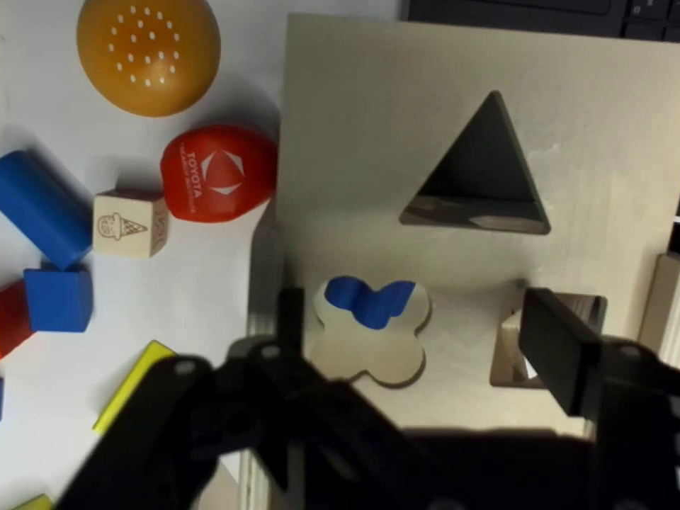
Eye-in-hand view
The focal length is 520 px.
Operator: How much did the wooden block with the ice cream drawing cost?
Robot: The photo can't show what the block cost, so I can't tell.
Operator: Distance from the point @ [347, 149] to the point @ [372, 303], in inches?
Robot: ~1.9 inches
Operator: Checking: how far is the point @ [372, 303] from my camera right now, in inches?
Robot: ~6.3 inches
Operator: Tell me how far into the scene the surface at [321, 173] sits, measured from the camera. (Unit: inches)
Robot: ~5.9 inches
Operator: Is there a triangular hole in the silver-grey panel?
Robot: Yes, the panel has a triangular hole in it.
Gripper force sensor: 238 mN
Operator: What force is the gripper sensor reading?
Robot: 238 mN
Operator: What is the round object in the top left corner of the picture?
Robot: A toy burger bun
